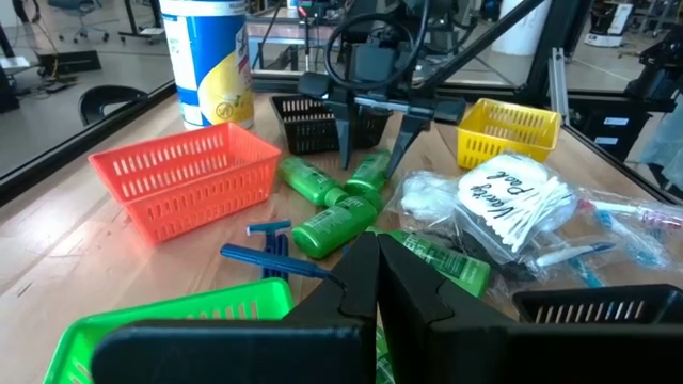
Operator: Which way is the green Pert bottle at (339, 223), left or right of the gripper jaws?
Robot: Should be left.
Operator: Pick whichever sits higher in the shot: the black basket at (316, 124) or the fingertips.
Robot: In the shot, the black basket at (316, 124) appears higher than the fingertips.
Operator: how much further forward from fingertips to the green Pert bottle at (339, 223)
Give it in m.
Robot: 0.192 m forward.
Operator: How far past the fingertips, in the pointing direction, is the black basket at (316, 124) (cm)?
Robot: About 35.7 cm along the axis.
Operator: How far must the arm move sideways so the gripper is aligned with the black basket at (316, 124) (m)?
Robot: Roughly 0.048 m left.
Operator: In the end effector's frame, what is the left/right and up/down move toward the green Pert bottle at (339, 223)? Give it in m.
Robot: The gripper should go 0.015 m left and 0.077 m down.
